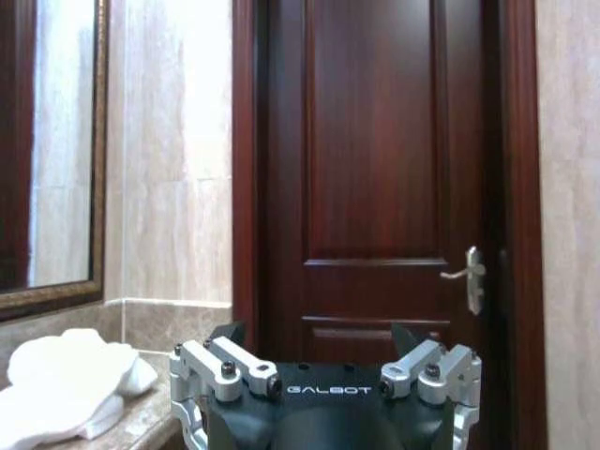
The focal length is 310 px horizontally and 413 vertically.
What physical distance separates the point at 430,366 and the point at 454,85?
3.146 ft

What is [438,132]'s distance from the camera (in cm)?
92.4

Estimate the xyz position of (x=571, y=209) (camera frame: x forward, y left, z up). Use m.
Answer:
(0.762, -0.677, 0.033)

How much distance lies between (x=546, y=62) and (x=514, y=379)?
2.038ft

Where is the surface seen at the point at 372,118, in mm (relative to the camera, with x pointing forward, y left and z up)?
(966, -221, 258)

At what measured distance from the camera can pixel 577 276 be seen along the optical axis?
754mm

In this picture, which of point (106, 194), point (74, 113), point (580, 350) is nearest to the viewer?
point (580, 350)

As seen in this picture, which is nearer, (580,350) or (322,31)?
(580,350)

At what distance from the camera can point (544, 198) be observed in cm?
77.5

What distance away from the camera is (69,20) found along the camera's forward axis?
108.1 cm

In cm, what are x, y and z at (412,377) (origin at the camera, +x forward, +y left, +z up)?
(12.8, -4.6, -4.7)

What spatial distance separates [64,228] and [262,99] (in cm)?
75.8

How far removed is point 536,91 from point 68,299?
1.275 meters

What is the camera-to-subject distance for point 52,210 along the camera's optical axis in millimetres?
1051

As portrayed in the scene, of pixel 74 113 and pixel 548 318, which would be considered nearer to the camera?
pixel 548 318

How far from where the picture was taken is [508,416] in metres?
0.792

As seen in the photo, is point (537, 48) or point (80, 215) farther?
point (80, 215)

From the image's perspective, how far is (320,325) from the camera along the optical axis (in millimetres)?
973

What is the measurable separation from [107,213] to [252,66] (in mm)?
566

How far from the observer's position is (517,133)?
2.570ft

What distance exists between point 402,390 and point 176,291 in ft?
3.124

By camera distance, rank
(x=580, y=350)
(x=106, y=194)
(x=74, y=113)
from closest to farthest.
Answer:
(x=580, y=350) < (x=106, y=194) < (x=74, y=113)

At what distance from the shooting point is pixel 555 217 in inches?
30.22
